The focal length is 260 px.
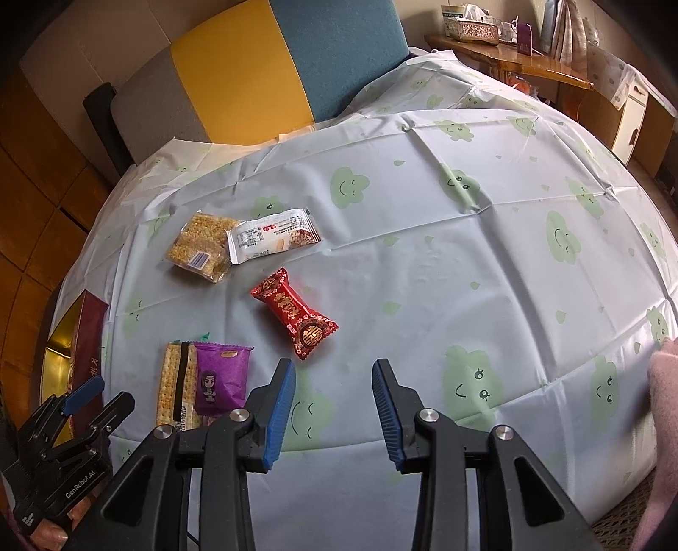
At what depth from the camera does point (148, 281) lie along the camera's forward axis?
0.29 metres

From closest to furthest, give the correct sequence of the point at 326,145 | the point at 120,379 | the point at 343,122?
1. the point at 120,379
2. the point at 326,145
3. the point at 343,122

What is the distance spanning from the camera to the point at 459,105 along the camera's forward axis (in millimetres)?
379

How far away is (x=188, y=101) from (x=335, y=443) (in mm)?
1037

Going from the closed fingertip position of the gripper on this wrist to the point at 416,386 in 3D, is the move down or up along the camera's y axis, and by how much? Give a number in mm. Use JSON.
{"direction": "down", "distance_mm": 27}

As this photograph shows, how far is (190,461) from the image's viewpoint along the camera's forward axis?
6.2cm

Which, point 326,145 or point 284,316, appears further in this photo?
point 326,145

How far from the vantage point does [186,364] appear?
0.660ft

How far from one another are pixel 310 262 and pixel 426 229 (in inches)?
4.40

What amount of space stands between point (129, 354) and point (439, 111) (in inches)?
22.04

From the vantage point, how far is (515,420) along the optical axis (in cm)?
13.3

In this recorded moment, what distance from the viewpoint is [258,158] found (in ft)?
1.15

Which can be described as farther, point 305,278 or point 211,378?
point 305,278

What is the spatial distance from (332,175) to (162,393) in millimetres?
300

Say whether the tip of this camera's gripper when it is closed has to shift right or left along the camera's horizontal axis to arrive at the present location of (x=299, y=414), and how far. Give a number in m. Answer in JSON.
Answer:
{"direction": "left", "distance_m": 0.026}

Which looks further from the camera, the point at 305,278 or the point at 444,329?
the point at 305,278

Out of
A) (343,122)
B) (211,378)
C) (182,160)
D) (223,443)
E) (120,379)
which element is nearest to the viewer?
(223,443)

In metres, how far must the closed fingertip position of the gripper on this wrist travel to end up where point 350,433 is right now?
0.07

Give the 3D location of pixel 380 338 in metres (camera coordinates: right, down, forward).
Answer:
(0.035, 0.032, 0.190)

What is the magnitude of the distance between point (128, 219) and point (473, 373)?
67.1 centimetres

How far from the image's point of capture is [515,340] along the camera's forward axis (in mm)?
159

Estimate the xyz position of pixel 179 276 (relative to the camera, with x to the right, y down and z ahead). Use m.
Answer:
(-0.188, -0.024, 0.279)

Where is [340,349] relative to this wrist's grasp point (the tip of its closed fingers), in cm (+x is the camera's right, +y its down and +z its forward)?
(0.4, 0.4, 6.5)

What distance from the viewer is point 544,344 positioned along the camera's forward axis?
14.8cm

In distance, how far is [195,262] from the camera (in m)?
0.25

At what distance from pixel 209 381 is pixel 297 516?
123 mm

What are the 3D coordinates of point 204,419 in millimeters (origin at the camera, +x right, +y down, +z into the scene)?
(-113, 108, 189)
